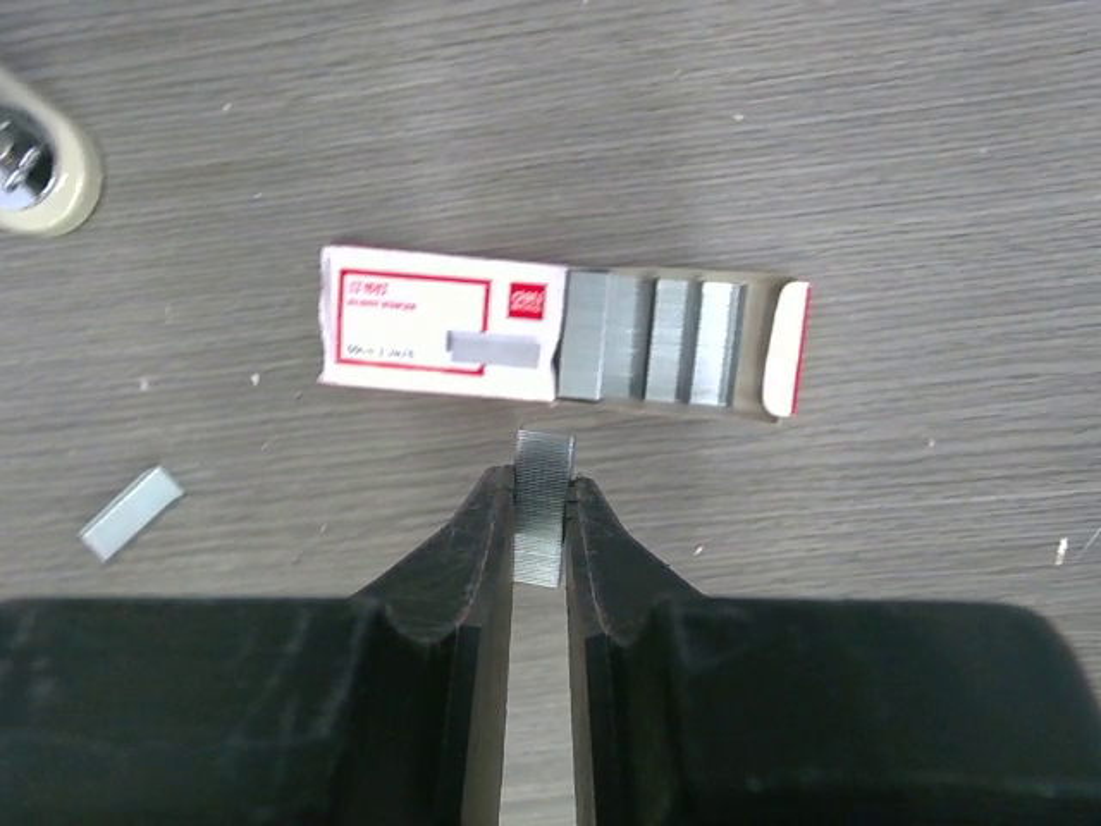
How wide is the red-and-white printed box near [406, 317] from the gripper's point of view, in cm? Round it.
About 4 cm.

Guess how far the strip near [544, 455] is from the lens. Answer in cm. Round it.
About 15 cm.

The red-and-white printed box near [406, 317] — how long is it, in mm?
About 66 mm.

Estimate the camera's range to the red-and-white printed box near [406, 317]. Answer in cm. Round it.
About 19 cm.

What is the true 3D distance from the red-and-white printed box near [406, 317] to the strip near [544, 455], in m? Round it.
About 0.07 m.

